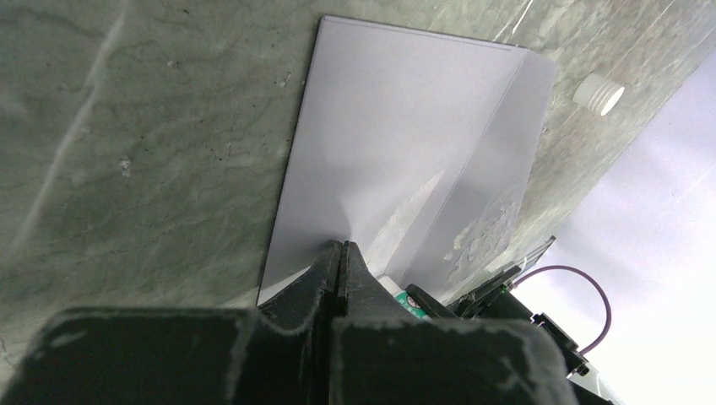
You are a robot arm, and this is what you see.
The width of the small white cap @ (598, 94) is 2.4 cm.
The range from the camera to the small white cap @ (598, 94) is 22.3 cm.
